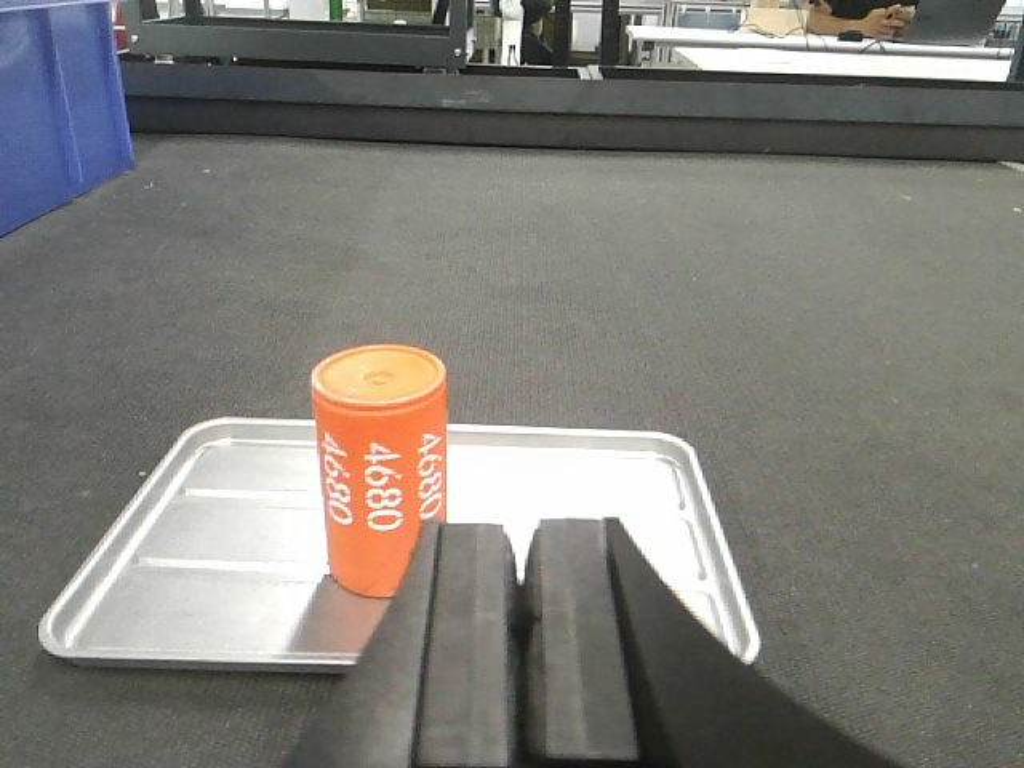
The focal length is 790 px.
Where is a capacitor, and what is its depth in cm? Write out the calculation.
Pixel: (380, 468)
Endpoints: (321, 477), (446, 467)
Size in the image = √((446 − 321)² + (477 − 467)²) = 125 px
Physical size ≈ 4.4 cm
Distance = focal length × physical size / size in the image = 790 × 4.4 / 125 = 27.8 cm
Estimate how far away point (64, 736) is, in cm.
23.8
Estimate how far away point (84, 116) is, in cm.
73.3
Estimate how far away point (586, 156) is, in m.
0.944
